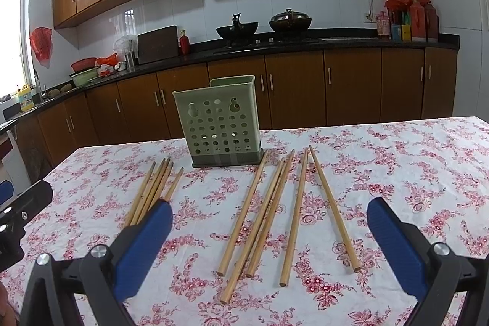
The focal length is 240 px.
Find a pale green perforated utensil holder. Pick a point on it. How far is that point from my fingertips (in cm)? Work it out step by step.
Where the fingertips would meet: at (273, 201), depth ~ 12.9 cm
Pale green perforated utensil holder: at (219, 124), depth ~ 37.2 cm
Forward = object depth - fingertip depth = 37.2 - 12.9 = 24.3 cm
Right of the fingertips ~ -8.4 cm
Down from the fingertips ~ -5.7 cm
Distance = sqrt(forward**2 + right**2 + down**2) = sqrt(24.3**2 + (-8.4)**2 + (-5.7)**2) = 26.3 cm
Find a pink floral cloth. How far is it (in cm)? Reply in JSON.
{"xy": [465, 174], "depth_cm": 28.8}
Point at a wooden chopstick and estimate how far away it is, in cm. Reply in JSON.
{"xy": [222, 270], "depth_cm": 20.6}
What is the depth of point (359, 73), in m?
1.448
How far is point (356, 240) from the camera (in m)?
0.228
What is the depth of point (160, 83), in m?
1.462
